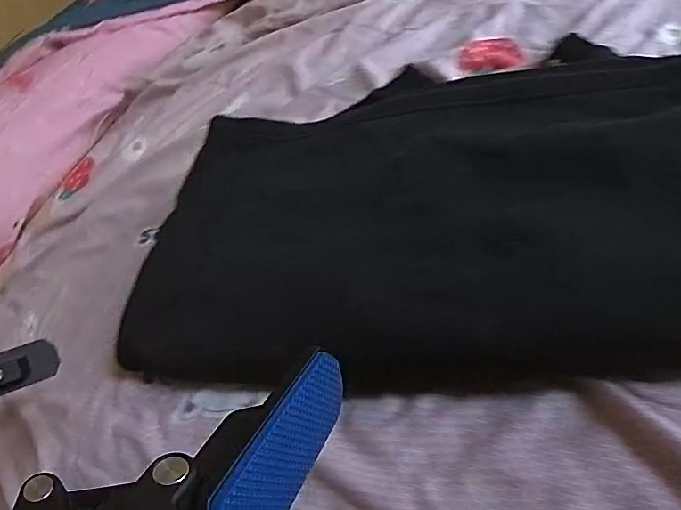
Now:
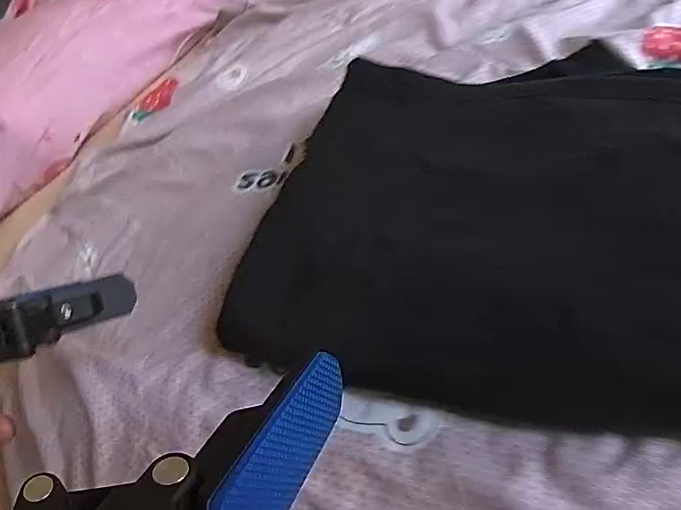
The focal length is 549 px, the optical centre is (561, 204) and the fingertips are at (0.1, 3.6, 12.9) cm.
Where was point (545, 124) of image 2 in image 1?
[353, 145]
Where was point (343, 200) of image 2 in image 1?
[202, 236]
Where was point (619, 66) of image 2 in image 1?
[428, 83]
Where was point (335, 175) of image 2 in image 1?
[200, 218]
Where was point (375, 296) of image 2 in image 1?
[219, 307]
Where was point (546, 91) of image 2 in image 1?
[362, 117]
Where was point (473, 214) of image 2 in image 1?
[292, 229]
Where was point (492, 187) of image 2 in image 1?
[309, 204]
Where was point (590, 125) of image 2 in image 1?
[388, 139]
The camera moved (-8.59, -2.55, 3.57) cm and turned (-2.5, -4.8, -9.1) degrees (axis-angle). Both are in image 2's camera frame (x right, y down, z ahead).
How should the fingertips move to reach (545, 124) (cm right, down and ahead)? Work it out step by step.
In image 1: (353, 145)
Lens distortion: too large to triangulate
Depth by eye ≈ 30.6 cm
Right of the camera = (x − centre x) × depth ÷ focal length = (545 − 561) × 30.6 ÷ 549 = -0.9 cm
Down from the camera = (y − centre y) × depth ÷ focal length = (124 − 204) × 30.6 ÷ 549 = -4.5 cm
From the fingertips = (right, down, depth) − fingertips = (-0.9, -4.5, 30.6) − (0.1, 3.6, 12.9) = (-1.0, -8.1, 17.7) cm
Between the fingers? no
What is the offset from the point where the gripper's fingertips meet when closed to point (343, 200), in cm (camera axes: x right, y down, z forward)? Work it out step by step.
In image 1: (202, 236)
Lens distortion: too large to triangulate
Depth by eye ≈ 27.7 cm
Right of the camera ≈ -11.6 cm
Down from the camera ≈ -0.2 cm
From the fingertips = (right, down, depth) − fingertips = (-11.6, -0.2, 27.7) − (0.1, 3.6, 12.9) = (-11.7, -3.8, 14.8) cm
Between the fingers? no
